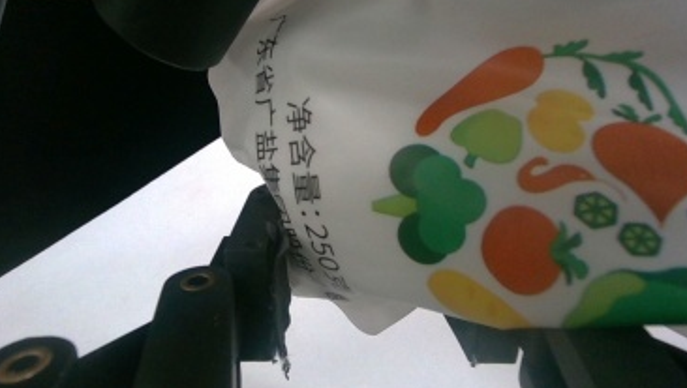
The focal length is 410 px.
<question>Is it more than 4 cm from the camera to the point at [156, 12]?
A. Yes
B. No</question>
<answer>A</answer>
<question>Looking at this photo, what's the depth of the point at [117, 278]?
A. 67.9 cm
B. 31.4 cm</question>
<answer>B</answer>
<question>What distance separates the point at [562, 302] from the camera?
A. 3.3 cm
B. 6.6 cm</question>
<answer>B</answer>
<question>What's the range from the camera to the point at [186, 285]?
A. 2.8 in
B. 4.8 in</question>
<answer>A</answer>
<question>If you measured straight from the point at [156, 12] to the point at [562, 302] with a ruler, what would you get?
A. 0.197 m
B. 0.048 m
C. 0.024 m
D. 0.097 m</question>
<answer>D</answer>
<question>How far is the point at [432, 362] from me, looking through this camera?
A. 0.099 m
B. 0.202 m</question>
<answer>B</answer>
